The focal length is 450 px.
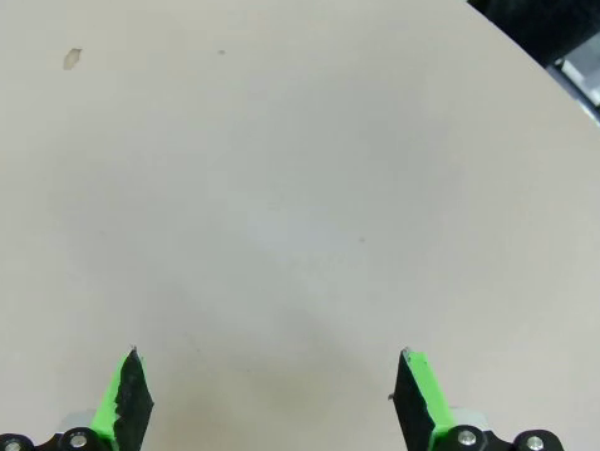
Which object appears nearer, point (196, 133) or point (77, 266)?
point (77, 266)

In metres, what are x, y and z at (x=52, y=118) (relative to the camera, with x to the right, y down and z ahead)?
(-0.149, -0.065, 0.244)

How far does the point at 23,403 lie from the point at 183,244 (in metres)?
0.13

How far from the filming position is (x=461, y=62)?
314 millimetres

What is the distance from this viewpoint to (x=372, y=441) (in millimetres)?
249

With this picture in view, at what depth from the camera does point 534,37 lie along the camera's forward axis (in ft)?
2.03

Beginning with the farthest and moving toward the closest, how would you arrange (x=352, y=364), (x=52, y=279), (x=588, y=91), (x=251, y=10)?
(x=588, y=91) > (x=251, y=10) > (x=352, y=364) > (x=52, y=279)

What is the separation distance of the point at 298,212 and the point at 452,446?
0.19m

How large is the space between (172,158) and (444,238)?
0.573ft

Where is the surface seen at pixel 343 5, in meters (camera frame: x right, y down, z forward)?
(0.033, -0.157, 0.300)

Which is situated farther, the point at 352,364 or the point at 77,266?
the point at 352,364

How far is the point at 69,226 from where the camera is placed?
0.23m

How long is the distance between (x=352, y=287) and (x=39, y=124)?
8.36 inches

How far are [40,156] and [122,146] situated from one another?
0.05m

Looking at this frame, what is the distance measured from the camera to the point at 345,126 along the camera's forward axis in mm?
282

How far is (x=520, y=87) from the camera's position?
1.059 feet

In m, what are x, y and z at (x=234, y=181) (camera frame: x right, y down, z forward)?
(-0.038, -0.025, 0.260)

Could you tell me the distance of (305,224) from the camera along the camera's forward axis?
0.868 ft

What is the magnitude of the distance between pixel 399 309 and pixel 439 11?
0.23m

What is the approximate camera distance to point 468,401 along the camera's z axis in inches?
10.49

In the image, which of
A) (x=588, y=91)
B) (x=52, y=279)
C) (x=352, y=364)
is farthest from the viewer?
(x=588, y=91)

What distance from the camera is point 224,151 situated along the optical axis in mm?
262
